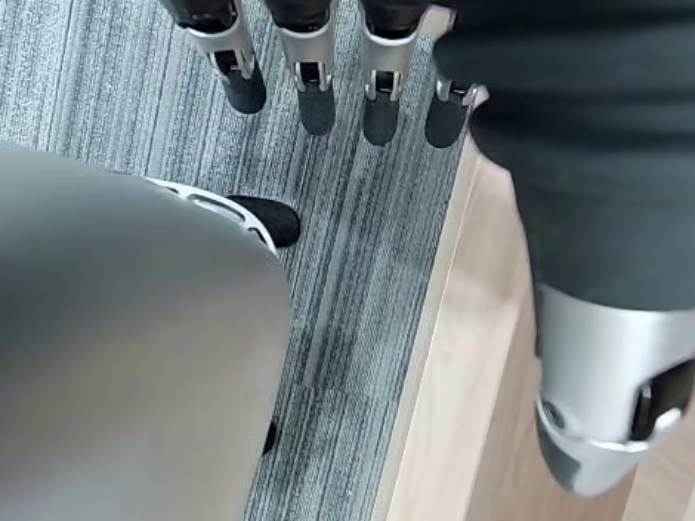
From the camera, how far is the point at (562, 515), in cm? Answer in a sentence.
In camera coordinates, the point at (562, 515) has a depth of 65.4 cm.
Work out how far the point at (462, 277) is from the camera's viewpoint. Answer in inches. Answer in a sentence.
Relative to the camera, the point at (462, 277) sits at a depth of 23.2 in.
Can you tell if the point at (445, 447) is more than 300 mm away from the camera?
yes
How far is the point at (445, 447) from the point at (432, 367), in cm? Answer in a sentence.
Measured point to point, the point at (445, 447) and the point at (432, 367) are 11.0 cm apart.
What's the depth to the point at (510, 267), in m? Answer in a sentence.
The point at (510, 267) lies at roughly 0.593 m from the camera.
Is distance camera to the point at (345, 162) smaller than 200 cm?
yes
